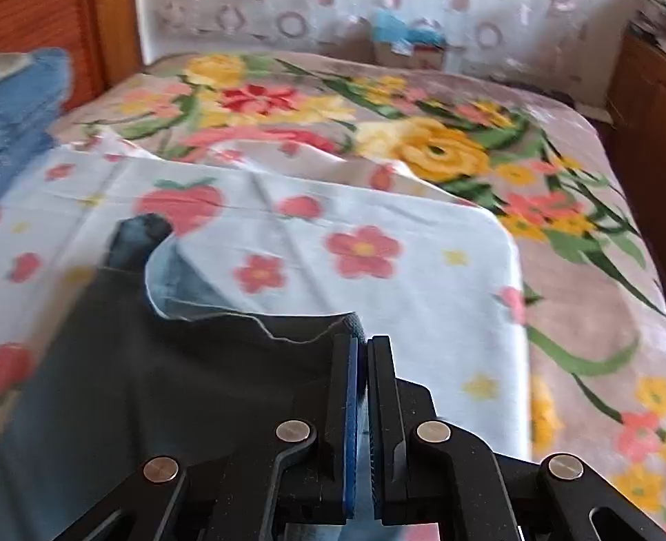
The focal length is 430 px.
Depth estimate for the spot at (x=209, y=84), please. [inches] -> Around 44.3 inches
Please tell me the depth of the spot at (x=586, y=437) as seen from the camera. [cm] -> Around 44.7 centimetres
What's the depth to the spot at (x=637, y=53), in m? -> Around 1.344 metres
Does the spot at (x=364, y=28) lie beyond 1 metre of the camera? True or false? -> True
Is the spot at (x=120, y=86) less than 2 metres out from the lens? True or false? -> True
